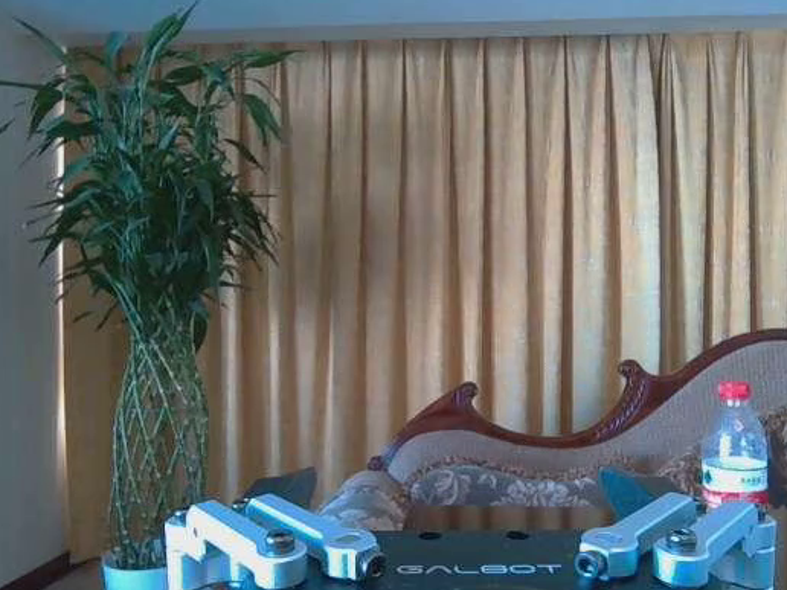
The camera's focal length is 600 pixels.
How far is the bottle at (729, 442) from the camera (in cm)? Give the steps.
True size ≈ 6.5 cm
Edges: (703, 442), (767, 442)
Apparent size = 767 - 703 = 64 px
Depth = focal length · true size / apparent size = 600 · 6.5 / 64 = 60.9 cm
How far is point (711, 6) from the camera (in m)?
2.22
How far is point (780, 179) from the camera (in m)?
2.55
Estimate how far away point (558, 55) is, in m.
2.57
